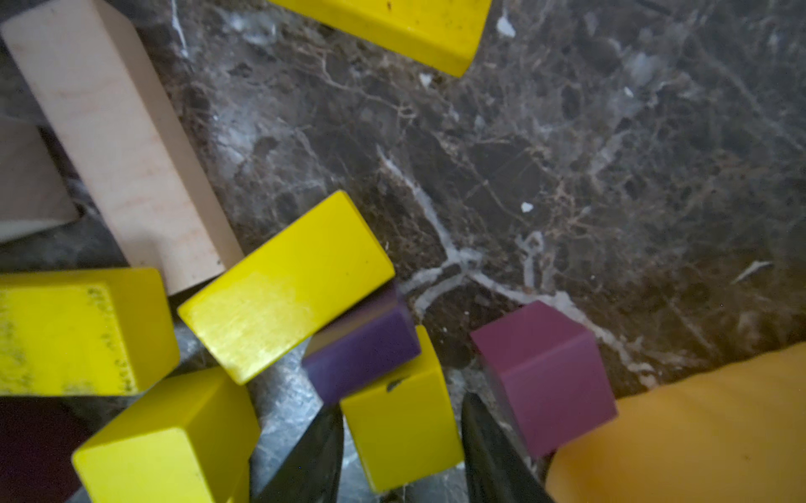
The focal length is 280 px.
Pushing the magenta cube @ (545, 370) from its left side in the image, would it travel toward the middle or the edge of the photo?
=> the edge
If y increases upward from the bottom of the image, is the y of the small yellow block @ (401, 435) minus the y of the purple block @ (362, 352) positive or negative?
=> negative
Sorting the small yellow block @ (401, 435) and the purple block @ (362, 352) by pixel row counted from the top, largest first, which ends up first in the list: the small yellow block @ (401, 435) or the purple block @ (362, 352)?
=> the small yellow block
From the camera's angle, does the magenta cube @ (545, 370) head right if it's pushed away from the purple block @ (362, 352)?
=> yes
